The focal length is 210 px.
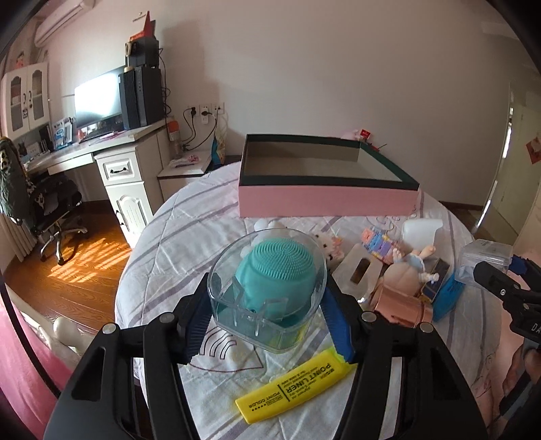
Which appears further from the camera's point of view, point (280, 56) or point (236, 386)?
point (280, 56)

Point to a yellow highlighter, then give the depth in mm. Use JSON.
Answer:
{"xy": [298, 386], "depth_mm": 103}

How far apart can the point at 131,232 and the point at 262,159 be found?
1.113m

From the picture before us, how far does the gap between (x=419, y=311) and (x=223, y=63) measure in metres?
1.500

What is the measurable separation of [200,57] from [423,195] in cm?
144.3

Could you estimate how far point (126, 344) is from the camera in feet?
0.186

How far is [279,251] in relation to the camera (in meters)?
0.104

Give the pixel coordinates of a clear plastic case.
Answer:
[271,291]

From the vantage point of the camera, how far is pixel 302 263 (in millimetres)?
100

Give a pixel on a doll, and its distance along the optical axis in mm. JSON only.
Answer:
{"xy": [406, 267], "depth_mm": 160}

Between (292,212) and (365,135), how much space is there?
1417mm

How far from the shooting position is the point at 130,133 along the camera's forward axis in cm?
84.0

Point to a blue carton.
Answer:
(446,294)

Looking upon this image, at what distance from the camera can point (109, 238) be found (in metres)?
1.272

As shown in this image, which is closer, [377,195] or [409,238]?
[409,238]

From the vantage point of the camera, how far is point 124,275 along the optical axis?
0.190 meters

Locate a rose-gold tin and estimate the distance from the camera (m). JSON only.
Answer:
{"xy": [399, 305], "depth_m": 0.123}

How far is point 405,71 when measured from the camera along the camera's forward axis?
1026 millimetres

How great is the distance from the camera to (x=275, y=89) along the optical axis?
46.41 inches

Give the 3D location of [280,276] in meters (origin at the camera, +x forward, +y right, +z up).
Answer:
(0.092, 0.007, -0.024)

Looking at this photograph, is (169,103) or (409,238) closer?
(409,238)

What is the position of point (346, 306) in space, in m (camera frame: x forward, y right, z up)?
(0.081, 0.035, -0.036)
